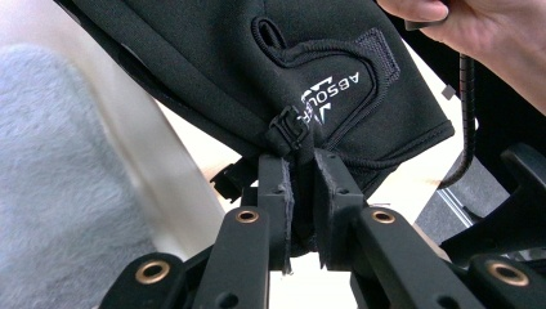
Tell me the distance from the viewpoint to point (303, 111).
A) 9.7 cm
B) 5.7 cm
A)
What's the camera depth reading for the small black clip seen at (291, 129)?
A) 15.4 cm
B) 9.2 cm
B)
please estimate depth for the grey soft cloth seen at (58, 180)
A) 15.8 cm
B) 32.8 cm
A)
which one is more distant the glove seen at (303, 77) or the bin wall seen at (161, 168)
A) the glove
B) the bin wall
B)
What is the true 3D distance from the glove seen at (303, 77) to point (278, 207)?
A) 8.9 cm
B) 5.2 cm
B)
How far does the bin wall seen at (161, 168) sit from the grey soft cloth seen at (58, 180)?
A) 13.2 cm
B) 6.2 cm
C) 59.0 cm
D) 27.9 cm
B)
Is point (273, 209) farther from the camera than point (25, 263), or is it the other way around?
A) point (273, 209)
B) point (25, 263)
B)
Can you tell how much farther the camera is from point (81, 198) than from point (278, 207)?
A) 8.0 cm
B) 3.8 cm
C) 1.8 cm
A)
